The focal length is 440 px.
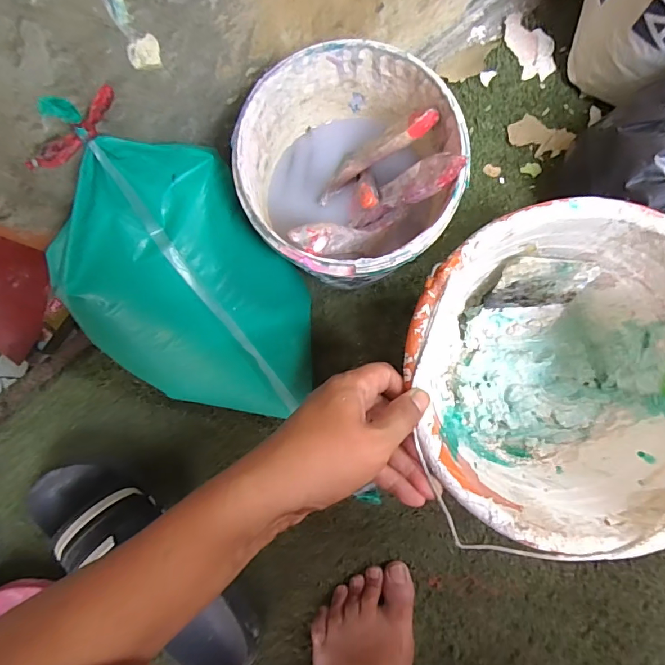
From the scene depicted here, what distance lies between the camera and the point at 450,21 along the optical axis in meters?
0.463

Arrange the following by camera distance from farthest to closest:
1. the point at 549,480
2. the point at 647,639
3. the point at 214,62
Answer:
1. the point at 647,639
2. the point at 549,480
3. the point at 214,62

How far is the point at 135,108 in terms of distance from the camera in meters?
0.306

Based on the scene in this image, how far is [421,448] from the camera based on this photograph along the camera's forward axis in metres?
0.306

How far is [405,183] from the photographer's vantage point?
1.092 ft

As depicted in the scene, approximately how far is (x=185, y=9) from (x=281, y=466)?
278 mm

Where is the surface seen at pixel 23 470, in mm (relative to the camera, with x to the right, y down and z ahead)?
(-334, 149, 477)

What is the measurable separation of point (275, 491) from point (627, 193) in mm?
367

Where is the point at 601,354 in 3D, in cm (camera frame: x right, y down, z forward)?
(26.2, 2.1, 43.0)

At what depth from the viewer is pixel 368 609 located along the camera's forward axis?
428mm

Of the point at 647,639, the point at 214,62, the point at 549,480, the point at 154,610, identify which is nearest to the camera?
the point at 154,610

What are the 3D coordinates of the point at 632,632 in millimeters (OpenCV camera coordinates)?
(297, 296, 437)

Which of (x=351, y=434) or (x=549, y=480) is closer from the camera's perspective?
(x=351, y=434)

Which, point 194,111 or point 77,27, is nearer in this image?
point 77,27

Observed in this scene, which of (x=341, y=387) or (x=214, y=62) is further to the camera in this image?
(x=214, y=62)

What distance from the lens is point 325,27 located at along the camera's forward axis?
36.1 cm

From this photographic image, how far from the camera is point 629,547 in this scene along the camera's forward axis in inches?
11.68

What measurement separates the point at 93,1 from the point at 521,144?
0.401 meters

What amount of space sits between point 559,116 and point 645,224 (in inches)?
8.66

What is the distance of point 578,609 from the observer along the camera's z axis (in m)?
0.442

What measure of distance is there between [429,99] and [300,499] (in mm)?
291

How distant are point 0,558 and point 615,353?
2.173ft

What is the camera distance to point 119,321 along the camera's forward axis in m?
0.368
